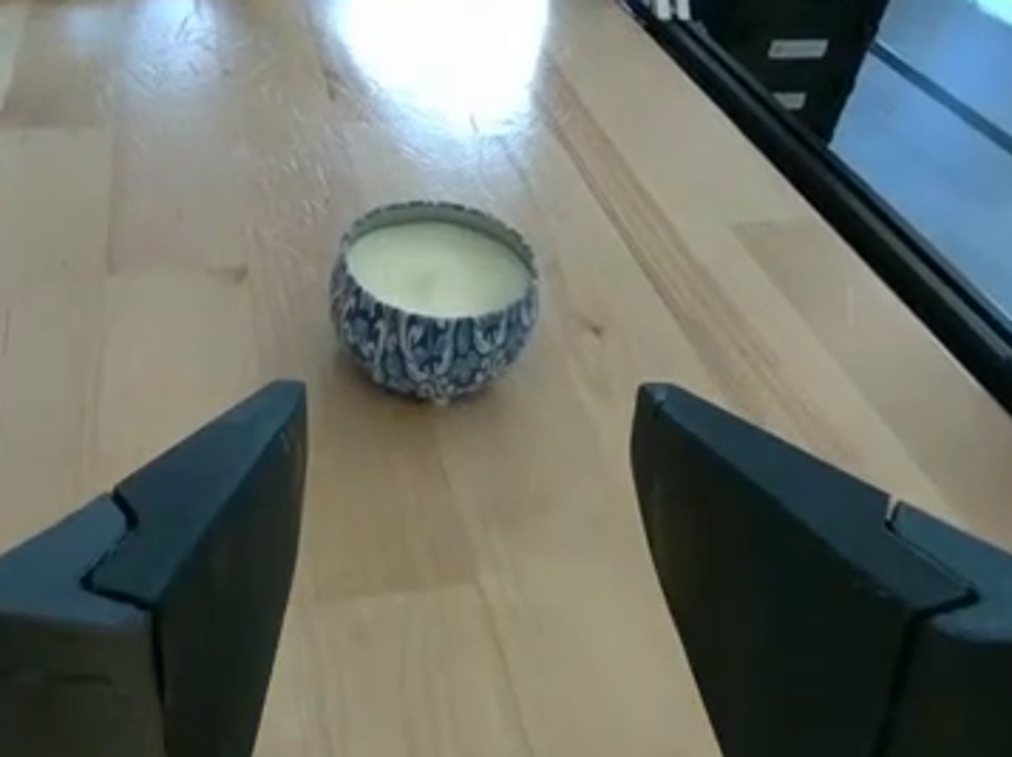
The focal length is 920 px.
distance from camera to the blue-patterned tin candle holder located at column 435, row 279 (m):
0.272
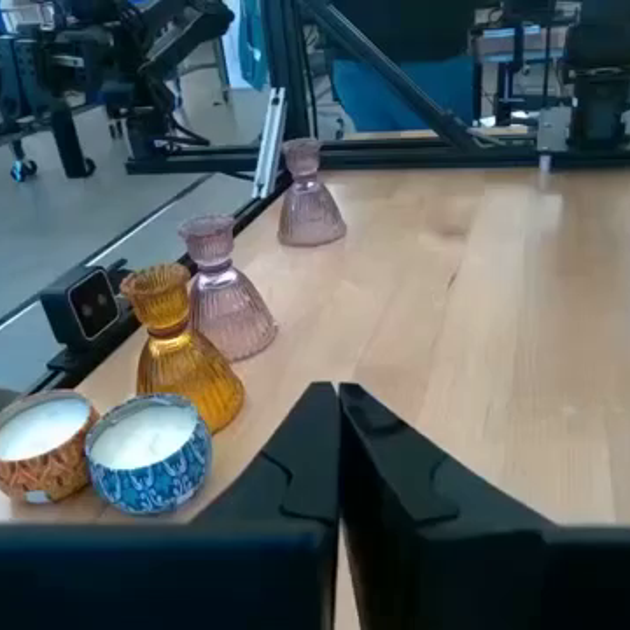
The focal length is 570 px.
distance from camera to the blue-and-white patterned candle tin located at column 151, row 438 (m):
0.286
